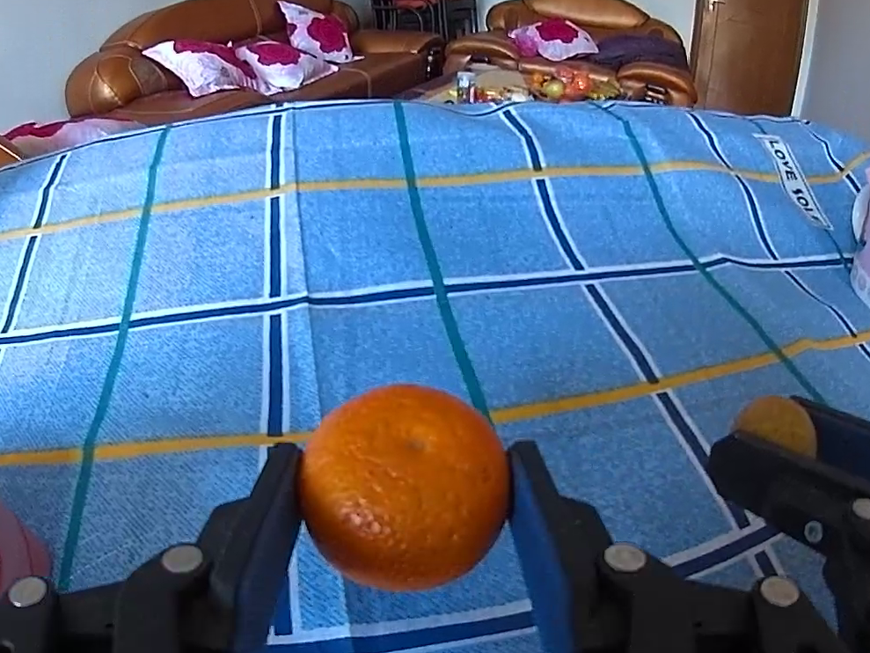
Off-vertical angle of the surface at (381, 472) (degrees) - 76 degrees
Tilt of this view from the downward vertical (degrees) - 51 degrees
